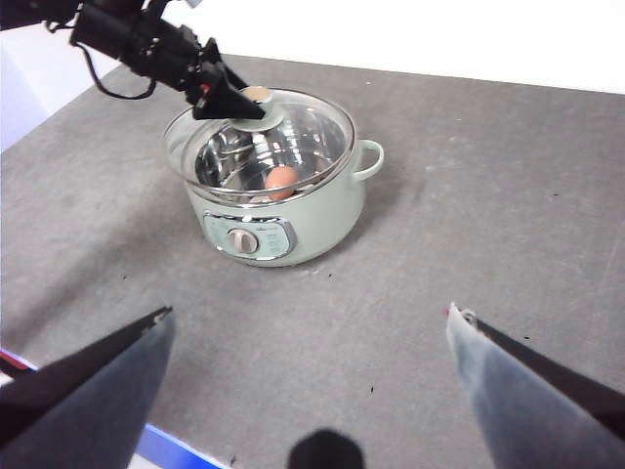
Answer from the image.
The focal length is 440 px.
Q: Tell me the sideways distance I'd have to cover to line up with the blue strip at pixel <177, 445>. [cm] A rough figure will do.
A: 15 cm left
Q: Fingertips: closer than 28 cm to the pot at pixel <322, 230>? Answer yes or no.
A: no
Q: To aim the TCP right at the blue strip at pixel <177, 445>, is that up or down in the image?
A: down
Q: Project the fingertip-to-blue strip at pixel <177, 445> vector onto the approach axis: how long is it in cm? A rough figure will do.
A: 24 cm
